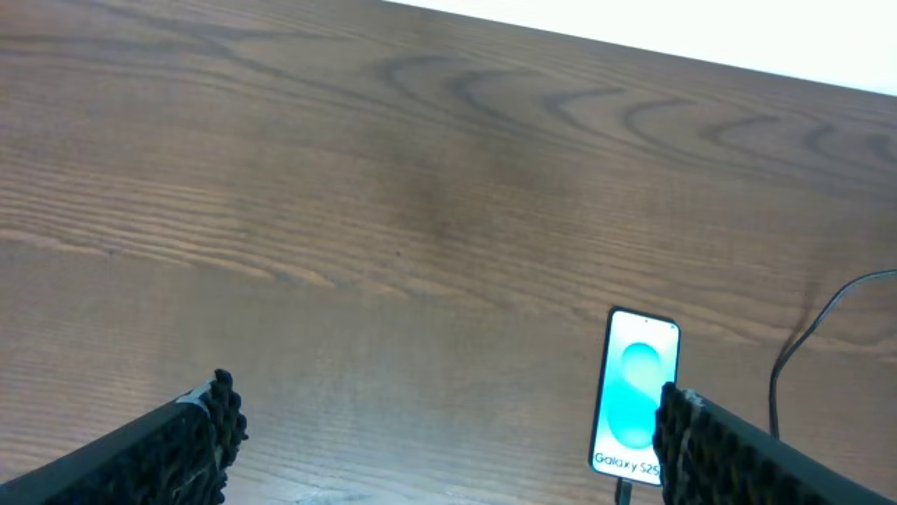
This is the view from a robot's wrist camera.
### How far is it, along the gripper's heading, from the fingertips to the phone seen at (639, 366)? In centimetres, please. Round it. Tell me briefly.
About 29 cm along the axis.

### Is the phone seen at (639, 366) right of the gripper or left of it? Answer in a sentence.
I'd say right.

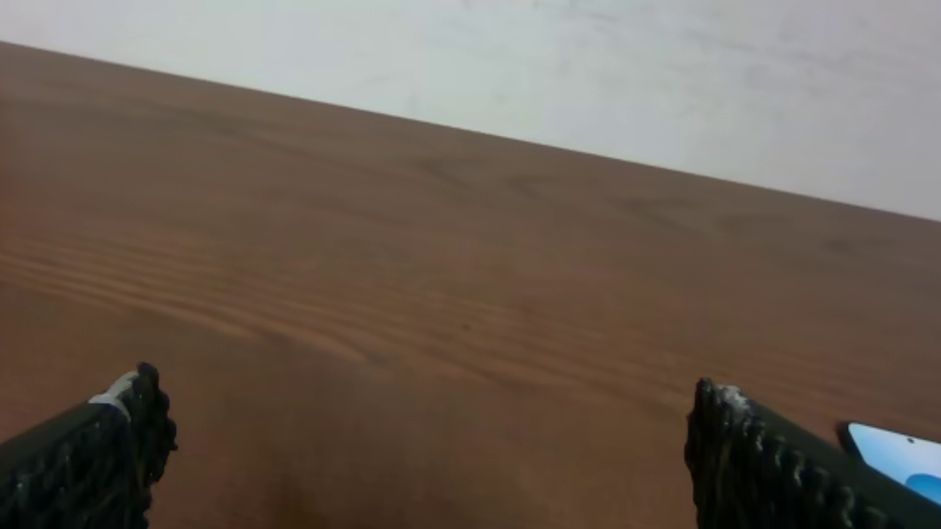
### How far is it, along the gripper's heading, from the fingertips to the phone seen at (940, 468)? In centimetres, please. Round it. Tell me briefly.
About 15 cm along the axis.

### Is the phone seen at (940, 468) right of the gripper or left of it? Answer in a sentence.
I'd say right.

